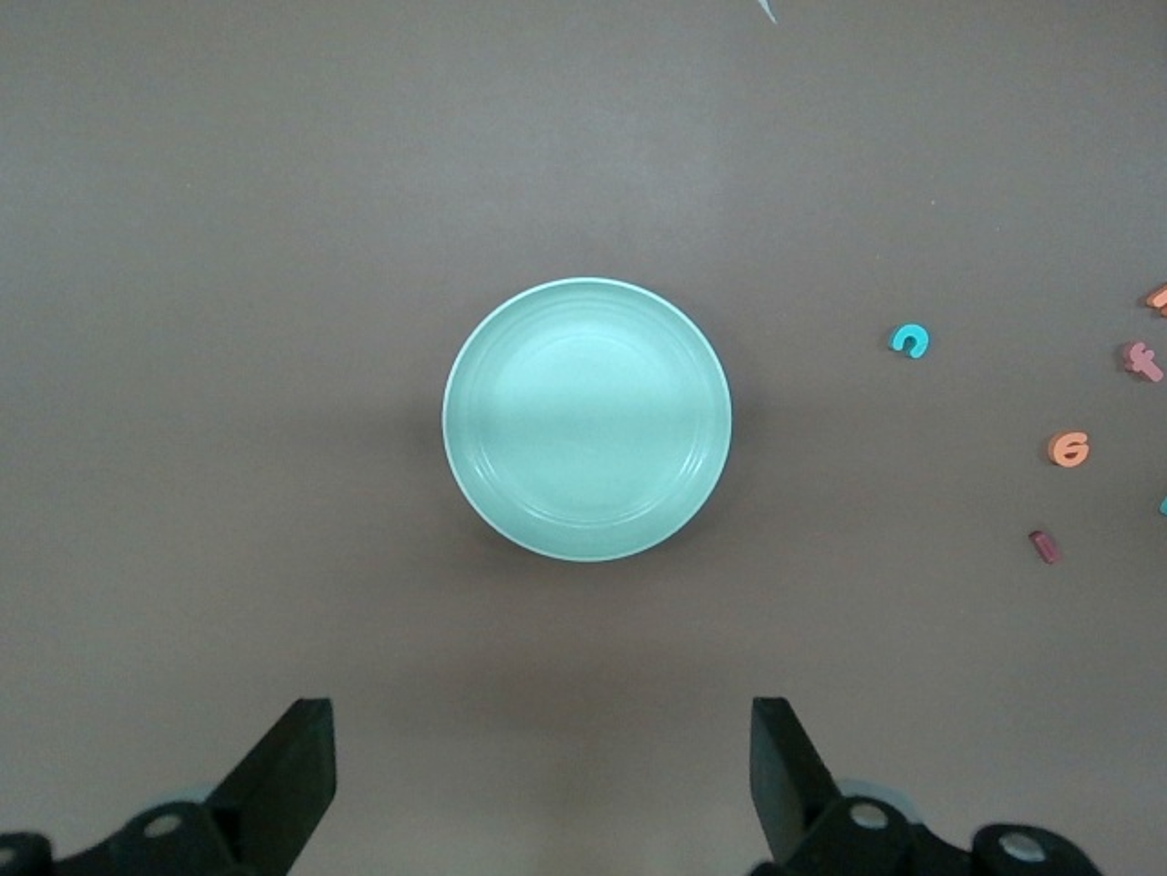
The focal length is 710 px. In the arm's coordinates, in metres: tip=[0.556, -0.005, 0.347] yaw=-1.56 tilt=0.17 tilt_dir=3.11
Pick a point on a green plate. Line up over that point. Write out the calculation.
Green plate: at (586, 411)
Going straight down, the gripper lands at: (577, 406)
Gap right in the picture ≈ 0.006 m
Gap up in the picture ≈ -0.004 m
Picture right, in the arm's axes = (cos(yaw), sin(yaw)) = (cos(-1.56), sin(-1.56)) = (0.011, -1.000)
Picture up, in the arm's axes = (-sin(yaw), cos(yaw)) = (1.000, 0.011)
Move = gap right × picture right + gap up × picture up = 0.006 × (0.011, -1.000) + (-0.004) × (1.000, 0.011) = (-0.004, -0.006) m
Goal = tip + move = (0.556, -0.005) + (-0.004, -0.006) = (0.552, -0.011) m
Distance to move = √((-0.004)² + (-0.006)²) = 0.007 m
Lined up already (within 0.02 m)? 0.007 < 0.02, so yes
